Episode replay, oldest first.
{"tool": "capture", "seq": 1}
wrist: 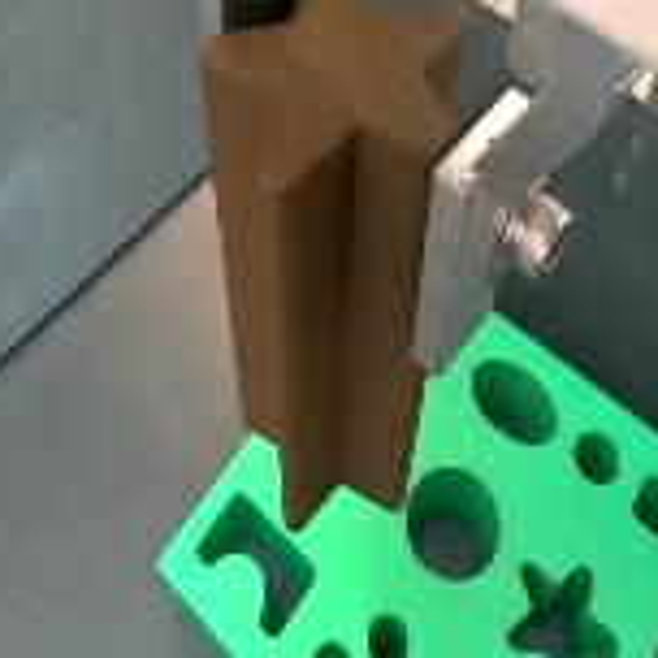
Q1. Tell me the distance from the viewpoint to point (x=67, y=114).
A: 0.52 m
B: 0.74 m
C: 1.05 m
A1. A

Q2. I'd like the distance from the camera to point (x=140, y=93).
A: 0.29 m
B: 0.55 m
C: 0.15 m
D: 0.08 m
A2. B

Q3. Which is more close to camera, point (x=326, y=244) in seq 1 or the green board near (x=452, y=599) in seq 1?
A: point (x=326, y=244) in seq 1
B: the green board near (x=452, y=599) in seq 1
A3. A

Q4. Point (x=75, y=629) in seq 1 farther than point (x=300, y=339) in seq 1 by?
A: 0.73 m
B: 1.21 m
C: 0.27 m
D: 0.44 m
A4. C

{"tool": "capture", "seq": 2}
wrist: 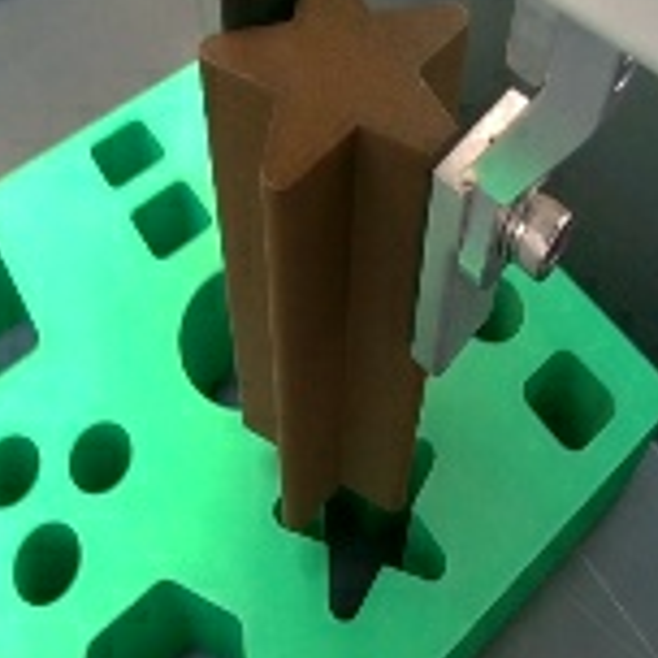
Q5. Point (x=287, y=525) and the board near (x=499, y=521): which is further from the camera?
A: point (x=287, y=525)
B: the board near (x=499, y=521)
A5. B

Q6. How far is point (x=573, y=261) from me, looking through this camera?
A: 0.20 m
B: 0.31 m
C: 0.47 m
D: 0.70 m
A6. B

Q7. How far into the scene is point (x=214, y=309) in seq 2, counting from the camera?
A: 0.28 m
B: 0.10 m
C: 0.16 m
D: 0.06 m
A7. A

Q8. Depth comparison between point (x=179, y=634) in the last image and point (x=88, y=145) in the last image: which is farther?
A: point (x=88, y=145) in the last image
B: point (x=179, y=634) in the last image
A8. A

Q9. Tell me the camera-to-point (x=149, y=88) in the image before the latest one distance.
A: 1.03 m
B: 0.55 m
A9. B

